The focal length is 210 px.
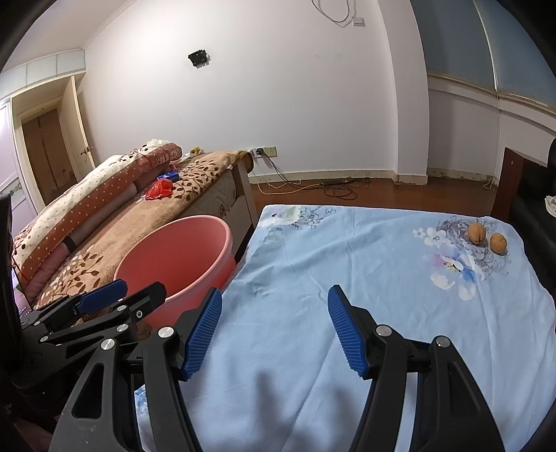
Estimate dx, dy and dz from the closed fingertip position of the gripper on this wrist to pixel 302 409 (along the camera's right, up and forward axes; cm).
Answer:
(2.2, -11.8, 1.4)

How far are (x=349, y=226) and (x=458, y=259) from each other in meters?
0.193

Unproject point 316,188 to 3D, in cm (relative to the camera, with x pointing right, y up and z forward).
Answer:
(30.8, 36.7, 161.7)

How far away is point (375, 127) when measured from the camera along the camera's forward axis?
137.9cm

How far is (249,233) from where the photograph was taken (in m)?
1.121

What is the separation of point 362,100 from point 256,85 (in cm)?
82.7

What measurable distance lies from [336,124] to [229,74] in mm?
963

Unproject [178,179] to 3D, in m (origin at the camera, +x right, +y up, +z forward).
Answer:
(-0.348, 0.200, 0.690)

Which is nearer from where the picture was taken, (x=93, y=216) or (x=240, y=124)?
(x=93, y=216)

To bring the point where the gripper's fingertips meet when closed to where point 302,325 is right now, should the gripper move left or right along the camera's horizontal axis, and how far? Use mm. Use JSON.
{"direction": "right", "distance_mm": 28}

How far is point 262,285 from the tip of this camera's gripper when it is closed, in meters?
0.147

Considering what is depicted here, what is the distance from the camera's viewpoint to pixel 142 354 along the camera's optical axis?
0.062 meters

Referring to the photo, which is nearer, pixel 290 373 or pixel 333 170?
pixel 290 373

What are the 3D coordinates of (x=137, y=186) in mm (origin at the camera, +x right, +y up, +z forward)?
(-522, 184, 665)

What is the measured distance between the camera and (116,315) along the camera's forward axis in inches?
3.54

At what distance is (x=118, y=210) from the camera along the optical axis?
0.571 metres

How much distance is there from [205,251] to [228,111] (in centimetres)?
157.9

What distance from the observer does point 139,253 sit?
35.7 cm

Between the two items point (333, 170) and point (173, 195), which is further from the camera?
point (333, 170)

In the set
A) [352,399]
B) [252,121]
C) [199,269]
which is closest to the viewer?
[352,399]

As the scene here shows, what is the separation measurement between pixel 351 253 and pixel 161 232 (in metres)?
0.354

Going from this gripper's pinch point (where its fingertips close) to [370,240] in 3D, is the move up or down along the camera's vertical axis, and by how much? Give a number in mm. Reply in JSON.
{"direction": "up", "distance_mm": 30}

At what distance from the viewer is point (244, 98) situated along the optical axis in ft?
4.783

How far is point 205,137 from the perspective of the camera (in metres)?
1.722

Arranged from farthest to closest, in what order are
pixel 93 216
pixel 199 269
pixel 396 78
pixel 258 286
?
pixel 396 78, pixel 93 216, pixel 199 269, pixel 258 286

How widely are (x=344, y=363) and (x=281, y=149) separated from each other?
5.632 ft

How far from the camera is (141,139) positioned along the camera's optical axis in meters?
1.818
